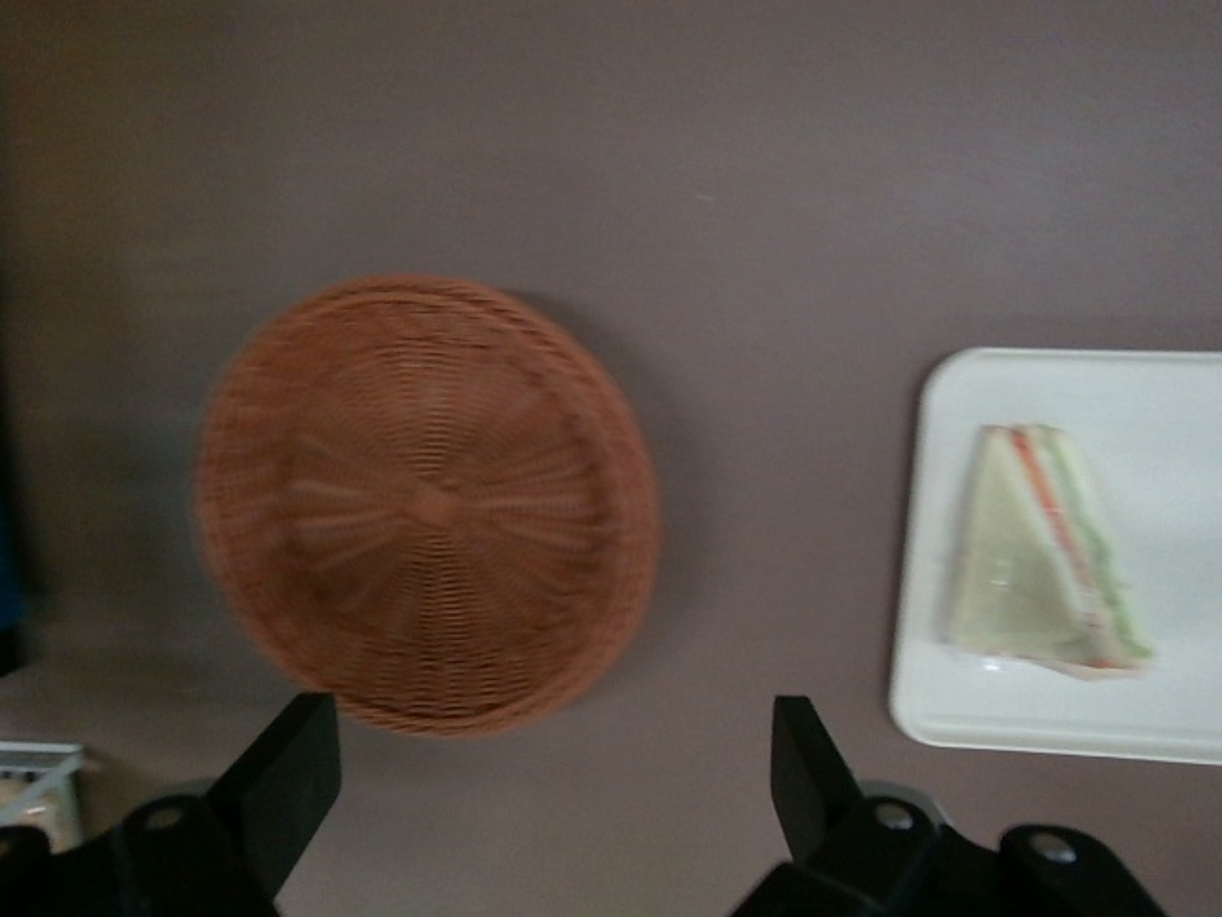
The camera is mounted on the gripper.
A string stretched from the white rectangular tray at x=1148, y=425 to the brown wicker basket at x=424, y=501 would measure 17.8 inches.
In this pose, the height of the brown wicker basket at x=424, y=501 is 2.2 inches.
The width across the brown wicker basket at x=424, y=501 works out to 11.5 inches.
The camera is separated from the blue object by 19.7 inches.
